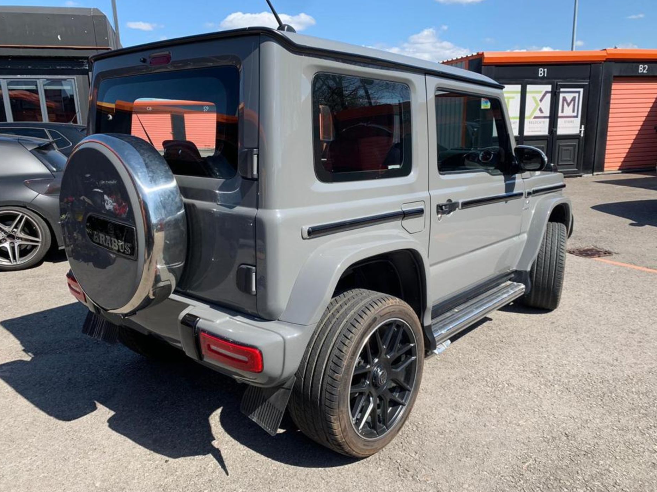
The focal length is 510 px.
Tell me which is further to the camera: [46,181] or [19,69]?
[19,69]

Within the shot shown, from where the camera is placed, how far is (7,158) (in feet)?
19.0

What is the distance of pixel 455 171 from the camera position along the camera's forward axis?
10.4ft

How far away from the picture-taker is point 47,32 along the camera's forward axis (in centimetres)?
1386

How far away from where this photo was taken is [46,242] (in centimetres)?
579

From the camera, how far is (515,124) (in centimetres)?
1266

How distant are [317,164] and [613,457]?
2071 millimetres

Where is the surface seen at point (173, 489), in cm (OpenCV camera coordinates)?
(-71, 112, 233)

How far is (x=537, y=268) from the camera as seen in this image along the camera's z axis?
4347mm

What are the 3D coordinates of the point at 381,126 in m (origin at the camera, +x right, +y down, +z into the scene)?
(0.28, -0.63, 2.66)

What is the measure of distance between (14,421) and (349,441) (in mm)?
1936

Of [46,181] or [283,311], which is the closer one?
[283,311]

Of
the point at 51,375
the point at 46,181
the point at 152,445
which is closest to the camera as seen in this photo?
the point at 152,445

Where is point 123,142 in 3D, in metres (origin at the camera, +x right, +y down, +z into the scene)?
(-0.92, -0.46, 2.28)

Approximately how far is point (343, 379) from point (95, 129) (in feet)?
6.76

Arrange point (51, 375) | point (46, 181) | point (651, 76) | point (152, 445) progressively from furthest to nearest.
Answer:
point (651, 76)
point (46, 181)
point (51, 375)
point (152, 445)

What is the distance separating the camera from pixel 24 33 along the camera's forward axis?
45.0ft

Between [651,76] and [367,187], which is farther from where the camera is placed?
[651,76]

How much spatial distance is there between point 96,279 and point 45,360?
62.0 inches

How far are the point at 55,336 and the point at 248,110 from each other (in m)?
2.90

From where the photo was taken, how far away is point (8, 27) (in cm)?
1358

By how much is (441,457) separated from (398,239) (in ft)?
3.68

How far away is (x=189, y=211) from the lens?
93.5 inches
